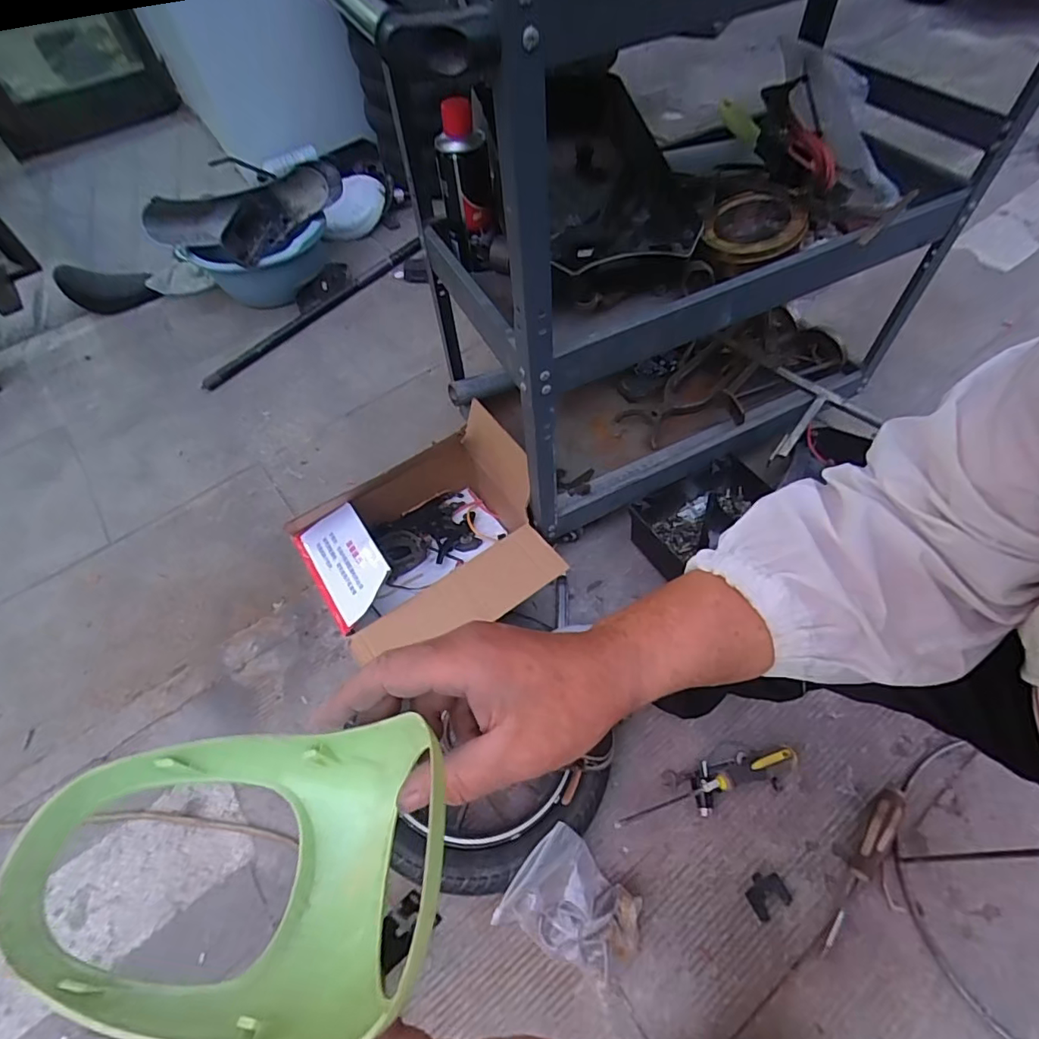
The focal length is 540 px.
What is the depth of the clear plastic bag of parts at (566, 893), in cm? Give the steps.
Opposite edges: (514, 876), (637, 945)
Real size across the line of sight ≈ 16.7 cm
Apparent size = sqrt((637 - 514)^2 + (945 - 876)^2) = 141 px
Distance = focal length * real size / apparent size = 540 * 16.7 / 141 = 64.0 cm
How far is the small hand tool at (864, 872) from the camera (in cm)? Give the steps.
Opposite edges: (897, 788), (825, 955)
Real size across the line of sight ≈ 22.1 cm
Apparent size = sqrt((897 - 825)^2 + (955 - 788)^2) = 182 px
Distance = focal length * real size / apparent size = 540 * 22.1 / 182 = 65.6 cm
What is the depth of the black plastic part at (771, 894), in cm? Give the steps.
Opposite edges: (759, 871), (783, 906)
Real size across the line of sight ≈ 5.1 cm
Apparent size = sqrt((783 - 759)^2 + (906 - 871)^2) = 42 px
Distance = focal length * real size / apparent size = 540 * 5.1 / 42 = 65.6 cm
